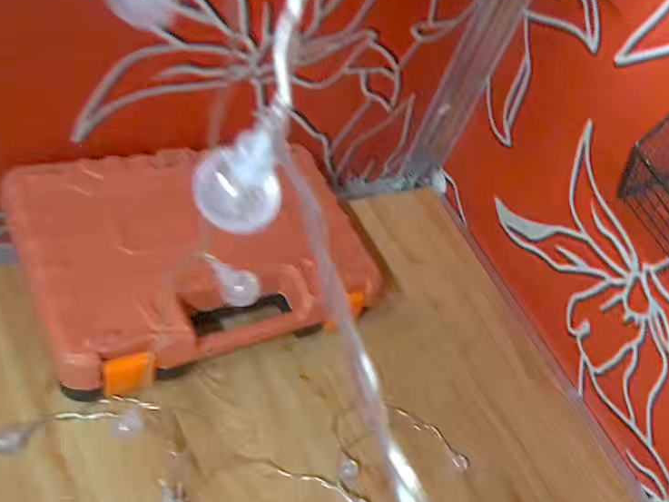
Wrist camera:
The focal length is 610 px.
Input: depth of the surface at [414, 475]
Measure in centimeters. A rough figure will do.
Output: I'd estimate 55 centimetres.
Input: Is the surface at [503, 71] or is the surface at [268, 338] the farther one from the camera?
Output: The surface at [503, 71] is the more distant one.
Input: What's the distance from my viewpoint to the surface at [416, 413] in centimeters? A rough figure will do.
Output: 59 centimetres from the camera.
